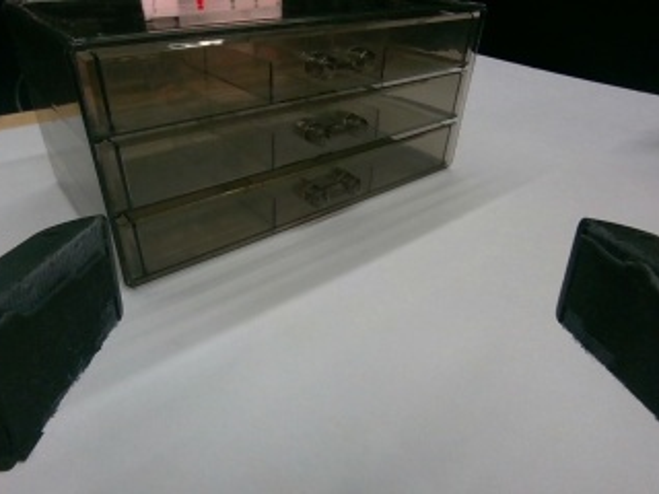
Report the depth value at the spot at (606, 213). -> about 11 inches
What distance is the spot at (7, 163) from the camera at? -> about 12 inches
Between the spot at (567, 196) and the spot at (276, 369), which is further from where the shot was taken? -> the spot at (567, 196)
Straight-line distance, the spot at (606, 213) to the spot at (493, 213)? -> about 3 inches
